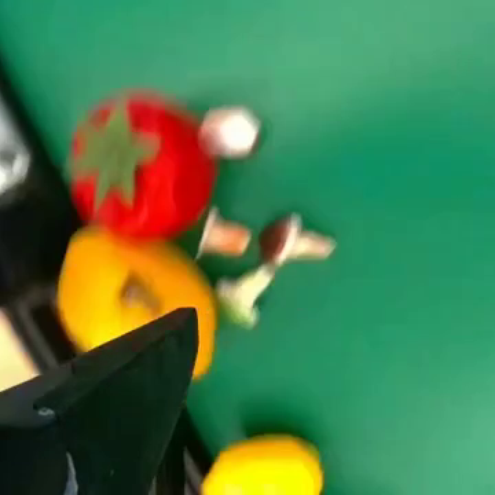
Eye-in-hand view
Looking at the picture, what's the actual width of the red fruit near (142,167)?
Probably around 68 mm.

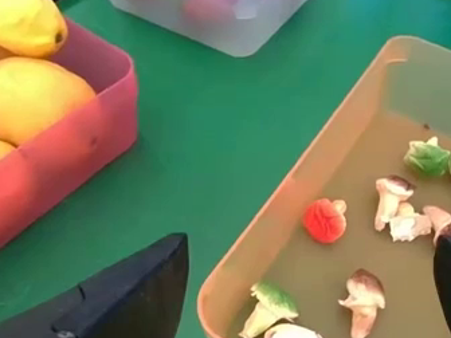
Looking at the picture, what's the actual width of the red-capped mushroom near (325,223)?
Probably around 27 mm.

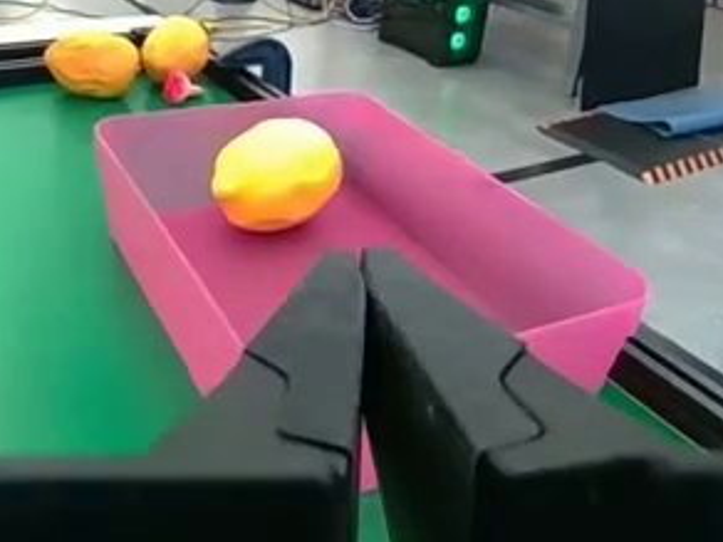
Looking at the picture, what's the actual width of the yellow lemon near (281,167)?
Probably around 79 mm.

